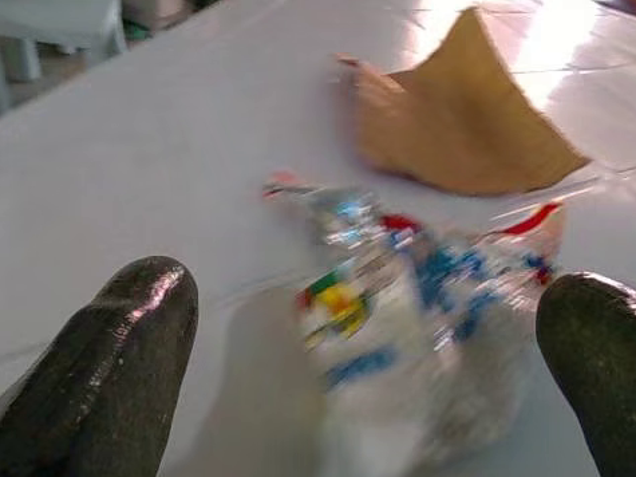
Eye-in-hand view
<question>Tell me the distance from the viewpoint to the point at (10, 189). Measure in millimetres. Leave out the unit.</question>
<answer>180</answer>
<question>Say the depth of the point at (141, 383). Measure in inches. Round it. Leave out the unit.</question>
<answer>3</answer>
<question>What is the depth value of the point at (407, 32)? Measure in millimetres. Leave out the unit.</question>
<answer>405</answer>
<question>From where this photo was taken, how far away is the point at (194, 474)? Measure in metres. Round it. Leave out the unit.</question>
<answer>0.12</answer>
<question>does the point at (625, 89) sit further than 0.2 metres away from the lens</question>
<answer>Yes.</answer>
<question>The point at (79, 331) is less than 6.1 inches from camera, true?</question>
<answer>Yes.</answer>
